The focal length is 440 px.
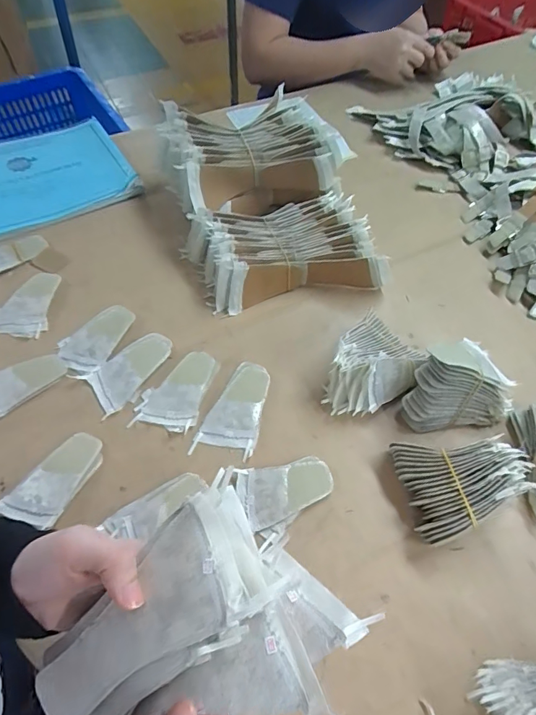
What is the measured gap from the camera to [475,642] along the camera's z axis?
36.0 centimetres

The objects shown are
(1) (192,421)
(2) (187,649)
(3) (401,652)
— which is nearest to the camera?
(2) (187,649)

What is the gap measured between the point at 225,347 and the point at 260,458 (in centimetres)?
14.2

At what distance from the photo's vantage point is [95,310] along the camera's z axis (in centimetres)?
53.9

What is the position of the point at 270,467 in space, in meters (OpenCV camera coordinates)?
(0.002, 0.109, 0.432)

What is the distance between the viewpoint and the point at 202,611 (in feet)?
0.752

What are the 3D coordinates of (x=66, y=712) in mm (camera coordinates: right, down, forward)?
(-116, 204, 252)

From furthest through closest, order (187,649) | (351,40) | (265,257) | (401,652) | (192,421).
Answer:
(351,40) > (265,257) > (192,421) > (401,652) > (187,649)

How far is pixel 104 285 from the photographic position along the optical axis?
564 mm

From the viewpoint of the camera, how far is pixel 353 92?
813 mm

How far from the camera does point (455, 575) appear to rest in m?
0.388

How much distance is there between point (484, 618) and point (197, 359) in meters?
0.366

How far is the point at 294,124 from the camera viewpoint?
58.7cm

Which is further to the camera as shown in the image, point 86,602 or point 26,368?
point 26,368

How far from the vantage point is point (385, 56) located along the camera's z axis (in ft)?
2.478

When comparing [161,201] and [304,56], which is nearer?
[161,201]

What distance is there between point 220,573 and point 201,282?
39.7 centimetres

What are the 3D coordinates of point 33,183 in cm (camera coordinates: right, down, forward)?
(-34.8, -25.8, 64.9)

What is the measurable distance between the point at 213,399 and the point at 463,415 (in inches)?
10.22

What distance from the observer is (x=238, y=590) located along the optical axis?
0.230 m

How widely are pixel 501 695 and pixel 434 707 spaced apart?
0.166 feet

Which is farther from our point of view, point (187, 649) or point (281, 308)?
point (281, 308)

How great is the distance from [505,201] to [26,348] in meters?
0.660
